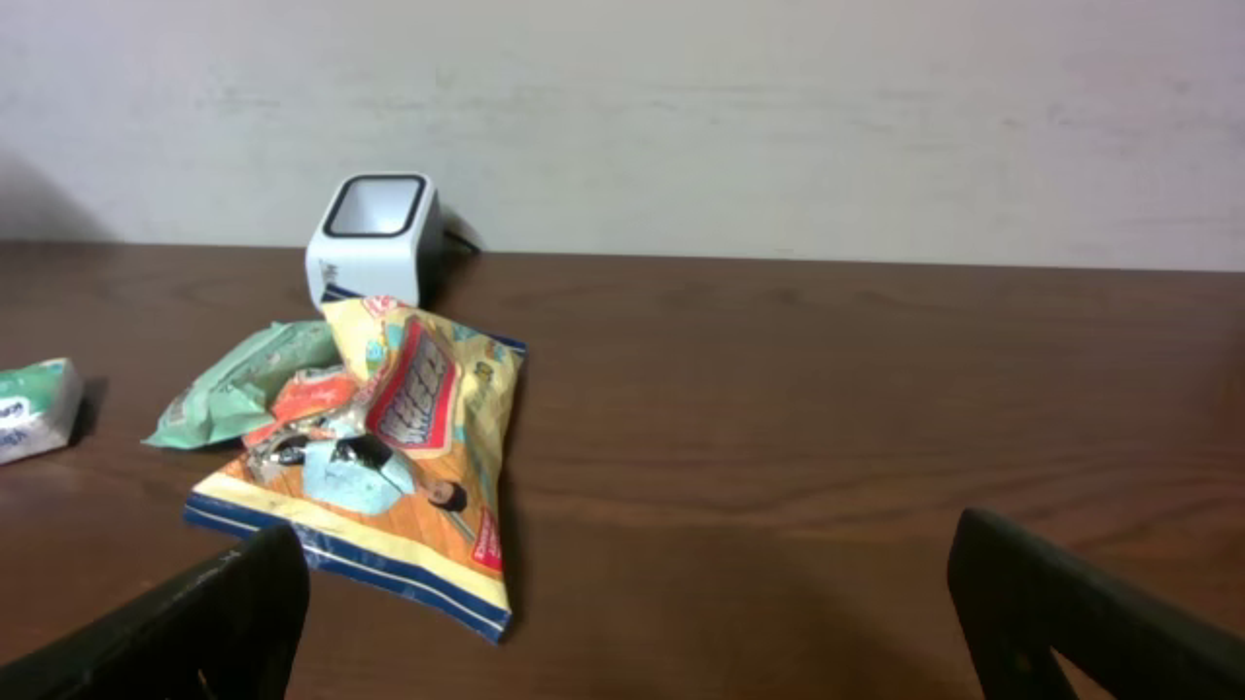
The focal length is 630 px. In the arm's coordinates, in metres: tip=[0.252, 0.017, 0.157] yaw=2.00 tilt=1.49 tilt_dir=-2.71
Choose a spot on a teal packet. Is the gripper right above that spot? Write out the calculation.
Teal packet: pixel (218, 409)
Spot straight below the gripper: below the picture
Gap right in the picture ≈ -0.226 m
Gap up in the picture ≈ 0.219 m
Picture right, in the arm's axes = (cos(yaw), sin(yaw)) = (cos(2.00), sin(2.00)) = (-0.416, 0.909)
Picture up, in the arm's axes = (-sin(yaw), cos(yaw)) = (-0.909, -0.416)
Move = gap right × picture right + gap up × picture up = -0.226 × (-0.416, 0.909) + 0.219 × (-0.909, -0.416) = (-0.105, -0.297) m
New position = tip + move = (0.252, 0.017) + (-0.105, -0.297) = (0.147, -0.280) m
Distance to move = √((-0.105)² + (-0.297)²) = 0.315 m
Lined up (within 0.02 m)? 0.315 ≥ 0.02, so no
